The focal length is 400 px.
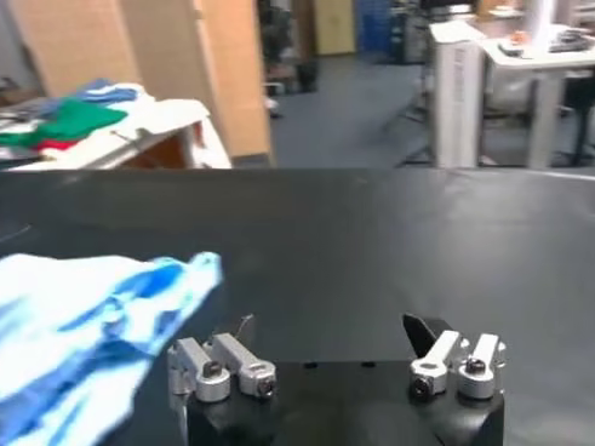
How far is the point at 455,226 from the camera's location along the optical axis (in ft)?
1.45

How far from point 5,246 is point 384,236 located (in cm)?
51.1

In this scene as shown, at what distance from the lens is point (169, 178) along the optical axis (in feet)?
2.24

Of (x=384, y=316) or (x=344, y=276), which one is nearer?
(x=384, y=316)

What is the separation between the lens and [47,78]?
2.26 metres

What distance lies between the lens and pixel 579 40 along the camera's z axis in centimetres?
117.0

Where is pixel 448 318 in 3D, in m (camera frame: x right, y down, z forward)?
(0.125, 0.078, 0.323)

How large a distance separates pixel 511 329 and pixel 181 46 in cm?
231.0

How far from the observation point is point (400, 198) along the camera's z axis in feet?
1.69

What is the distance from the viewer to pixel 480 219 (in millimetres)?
443

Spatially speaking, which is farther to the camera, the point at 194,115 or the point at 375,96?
the point at 375,96

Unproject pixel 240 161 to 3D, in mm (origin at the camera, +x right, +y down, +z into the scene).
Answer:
(-400, -432, 2851)

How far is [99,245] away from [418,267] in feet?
1.30

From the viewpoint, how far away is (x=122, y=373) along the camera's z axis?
0.31m

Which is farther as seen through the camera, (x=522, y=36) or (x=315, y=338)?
(x=522, y=36)

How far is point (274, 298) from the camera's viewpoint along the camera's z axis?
378 millimetres

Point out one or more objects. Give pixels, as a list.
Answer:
- shirt (55, 321)

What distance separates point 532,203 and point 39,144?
0.97 metres
